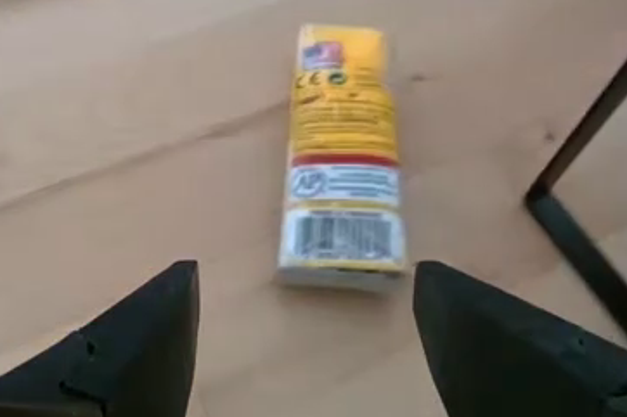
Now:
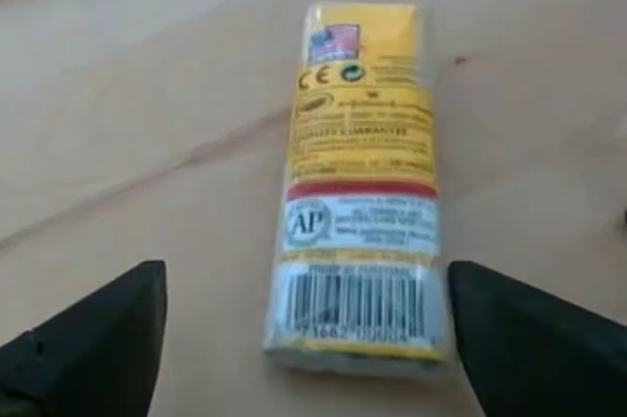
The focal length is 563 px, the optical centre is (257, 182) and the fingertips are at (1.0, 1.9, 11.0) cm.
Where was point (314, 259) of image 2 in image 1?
[314, 207]
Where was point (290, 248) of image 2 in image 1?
[295, 199]
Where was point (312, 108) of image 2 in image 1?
[308, 102]
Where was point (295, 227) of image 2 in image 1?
[299, 185]
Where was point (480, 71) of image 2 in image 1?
[429, 88]
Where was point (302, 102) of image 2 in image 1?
[300, 98]
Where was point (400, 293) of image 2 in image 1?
[375, 229]
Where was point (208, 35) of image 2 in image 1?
[221, 40]
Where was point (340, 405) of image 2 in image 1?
[329, 310]
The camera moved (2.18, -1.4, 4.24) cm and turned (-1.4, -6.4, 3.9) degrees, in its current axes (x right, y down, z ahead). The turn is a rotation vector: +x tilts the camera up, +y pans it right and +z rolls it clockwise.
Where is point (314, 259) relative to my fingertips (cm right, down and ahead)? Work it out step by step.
Same point in image 1: (314, 207)
Lens distortion: small
Corrected for the turn = (314, 207) rotated by (1.4, 6.4, -3.9) degrees = (380, 187)
Disparity in y = 187 - 259 = -72 px
Pixels from centre = 187 - 182 = 5 px
Depth = (focal length · move down - pixels from centre · move ahead) / disparity = (563 · (-1.4) - 5 · 4.24) / (-72) = (-788.2 - 21.2) / (-72) = -809.4 / (-72) = 11.2 cm
Right of the camera = (x - centre x) · depth / focal length = (314 - 257) · 11.2 / 563 = 1.1 cm
Down from the camera = (y - centre y) · depth / focal length = (259 - 182) · 11.2 / 563 = 1.5 cm
Offset = (right, down, depth) - fingertips = (1.1, 1.5, 11.2) - (1.0, 1.9, 11.0) = (0.1, -0.4, 0.2) cm
Would the fingertips close on that exact spot? yes
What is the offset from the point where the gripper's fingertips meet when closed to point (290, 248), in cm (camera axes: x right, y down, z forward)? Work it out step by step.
Same point in image 1: (295, 199)
Lens distortion: small
Corrected for the turn = (295, 199) rotated by (1.4, 6.4, -3.9) degrees = (359, 181)
Disparity in x = 359 - 290 = 69 px
Pixels from centre = 359 - 257 = 102 px
Depth = (focal length · move right - pixels from centre · move ahead) / disparity = (563 · 2.18 - 102 · 4.24) / 69 = (1227.34 - 432.48) / 69 = 794.86 / 69 = 11.5 cm
Right of the camera = (x - centre x) · depth / focal length = (290 - 257) · 11.5 / 563 = 0.7 cm
Down from the camera = (y - centre y) · depth / focal length = (248 - 182) · 11.5 / 563 = 1.3 cm
Offset = (right, down, depth) - fingertips = (0.7, 1.3, 11.5) - (1.0, 1.9, 11.0) = (-0.3, -0.6, 0.5) cm
Would the fingertips close on that exact spot? maybe
